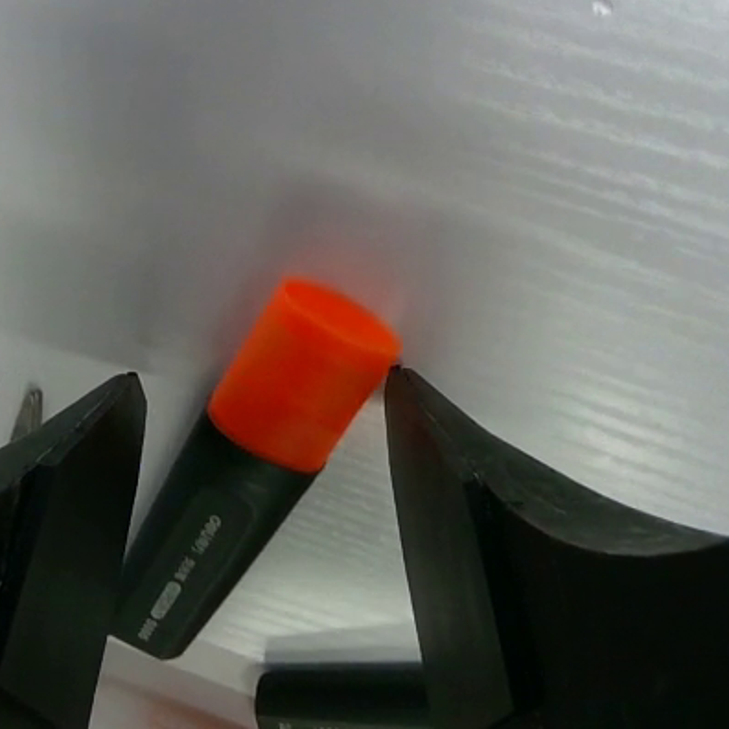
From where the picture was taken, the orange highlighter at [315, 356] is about 13 cm away.
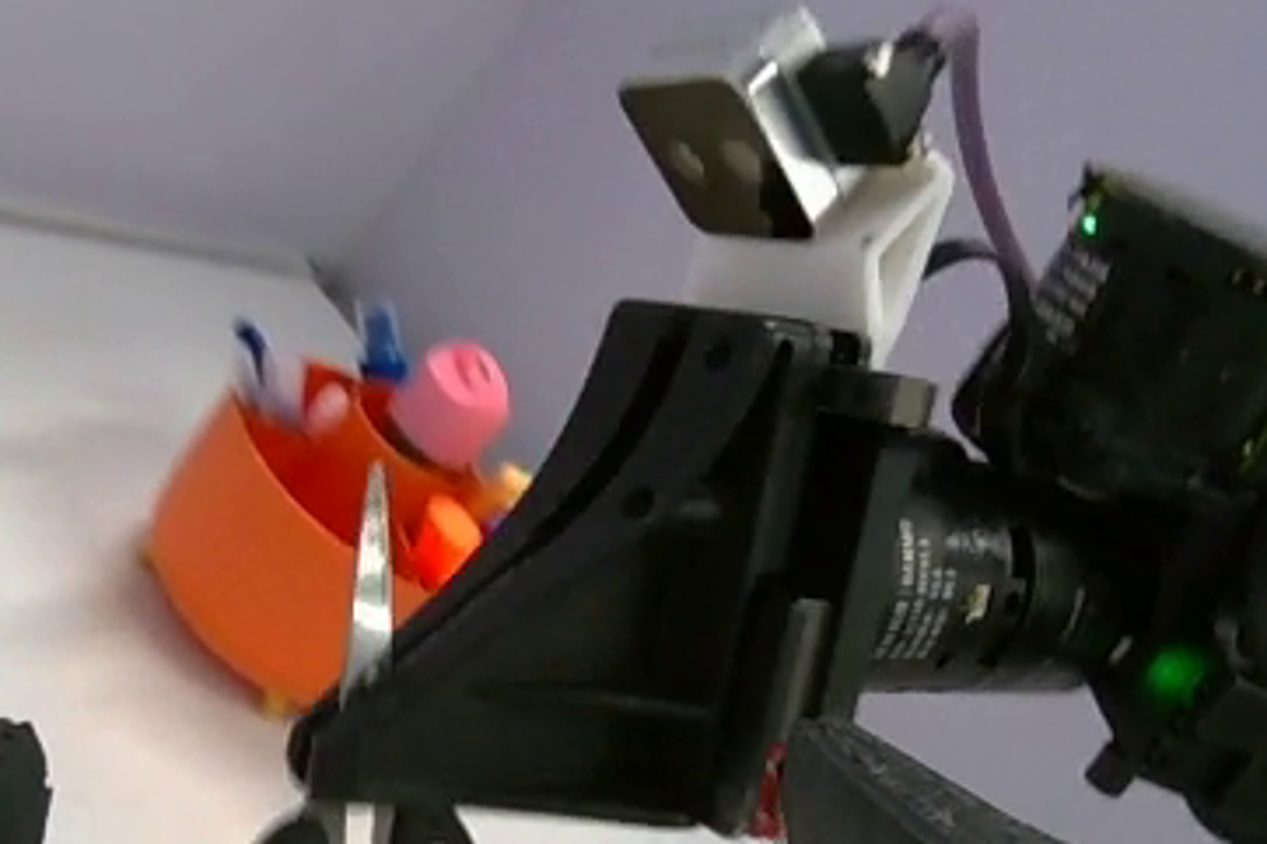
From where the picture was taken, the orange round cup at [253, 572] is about 54 cm away.
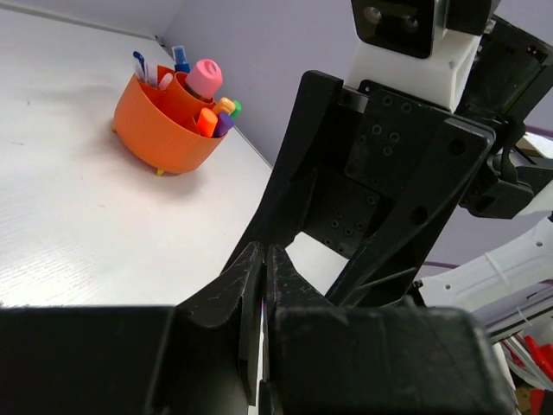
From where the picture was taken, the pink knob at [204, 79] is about 44 cm away.
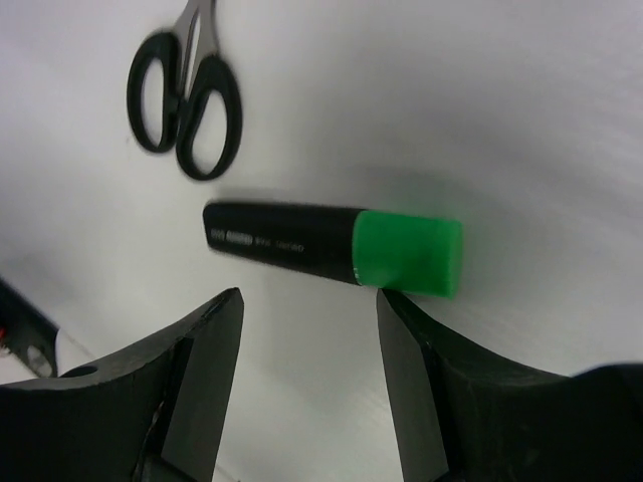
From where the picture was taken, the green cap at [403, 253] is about 12 cm away.
